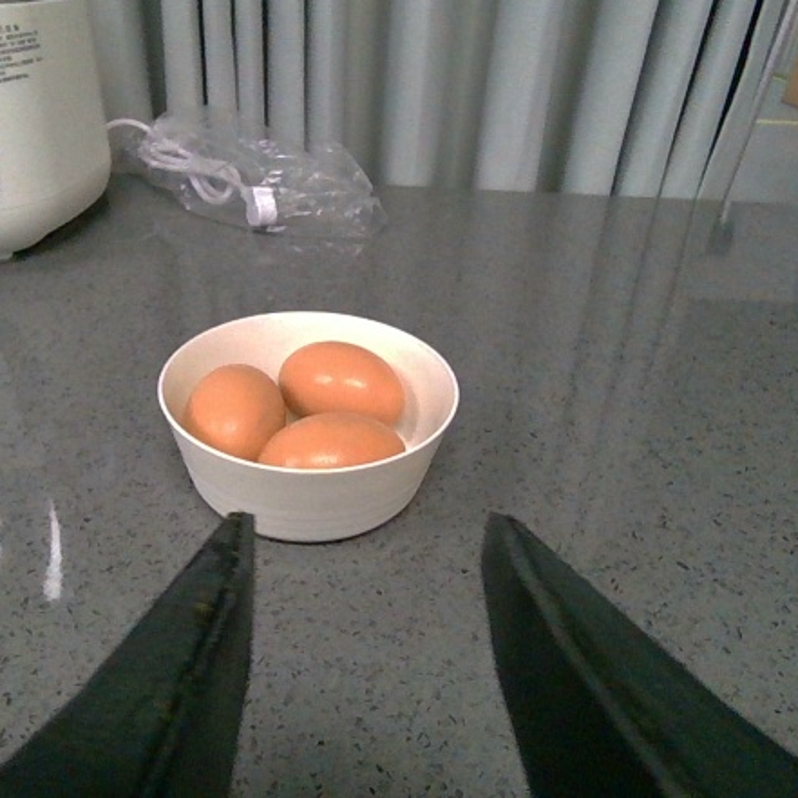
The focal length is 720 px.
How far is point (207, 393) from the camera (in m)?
0.291
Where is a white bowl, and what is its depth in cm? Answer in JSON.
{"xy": [299, 503], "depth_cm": 25.0}
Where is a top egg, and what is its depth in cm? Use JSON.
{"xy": [326, 377], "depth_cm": 30.7}
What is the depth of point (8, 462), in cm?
31.5
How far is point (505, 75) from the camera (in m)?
0.648
